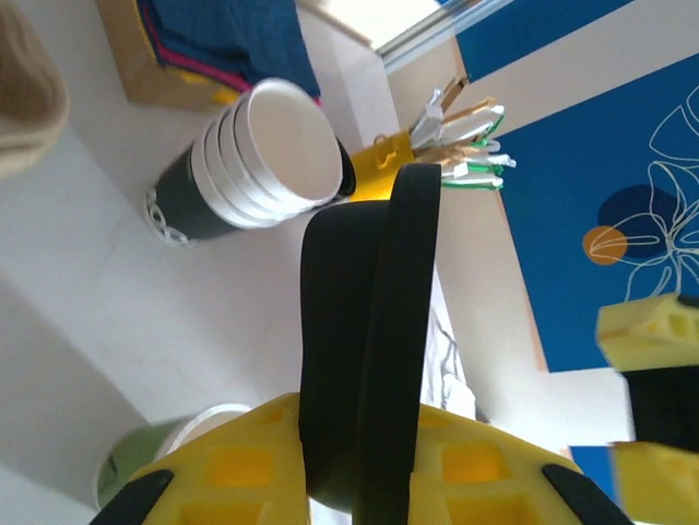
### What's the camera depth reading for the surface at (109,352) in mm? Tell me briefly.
It's roughly 311 millimetres from the lens.

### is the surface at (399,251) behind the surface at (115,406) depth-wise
no

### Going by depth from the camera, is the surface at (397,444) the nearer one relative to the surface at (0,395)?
yes

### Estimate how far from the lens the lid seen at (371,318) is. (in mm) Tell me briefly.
Maybe 68 millimetres.

